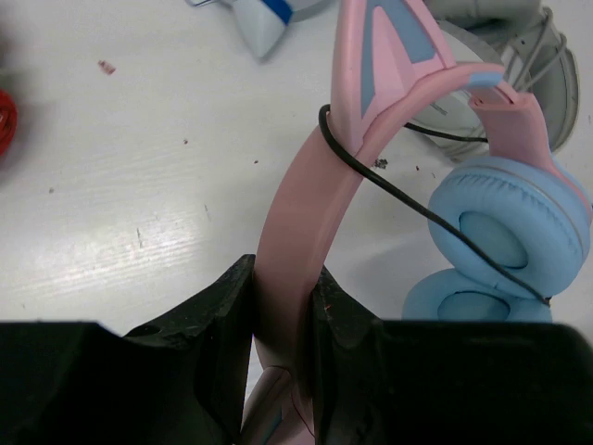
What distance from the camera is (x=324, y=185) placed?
105mm

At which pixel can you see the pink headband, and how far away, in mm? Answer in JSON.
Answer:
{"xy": [300, 213], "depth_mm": 108}

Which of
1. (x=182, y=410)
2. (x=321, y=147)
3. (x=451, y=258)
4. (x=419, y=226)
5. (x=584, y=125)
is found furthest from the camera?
(x=584, y=125)

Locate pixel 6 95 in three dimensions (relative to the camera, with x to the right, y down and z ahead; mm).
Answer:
(-218, -98, 271)

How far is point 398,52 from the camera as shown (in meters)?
0.106

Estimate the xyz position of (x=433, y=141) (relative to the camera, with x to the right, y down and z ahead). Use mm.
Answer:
(134, -83, 357)

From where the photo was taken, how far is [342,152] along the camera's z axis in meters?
0.103

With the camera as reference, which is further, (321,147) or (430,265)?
(430,265)

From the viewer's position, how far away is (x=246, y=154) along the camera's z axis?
0.346 m

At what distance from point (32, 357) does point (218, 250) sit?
1.027 feet

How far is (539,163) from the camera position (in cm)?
17.9

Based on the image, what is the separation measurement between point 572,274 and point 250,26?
29.6 cm

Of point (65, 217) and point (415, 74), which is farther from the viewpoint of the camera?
point (65, 217)

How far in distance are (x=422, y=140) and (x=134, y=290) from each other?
12.65 inches

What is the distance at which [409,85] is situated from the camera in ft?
0.363

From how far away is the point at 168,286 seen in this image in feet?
1.089

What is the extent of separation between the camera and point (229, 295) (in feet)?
0.339

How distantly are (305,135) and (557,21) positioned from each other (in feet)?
1.108
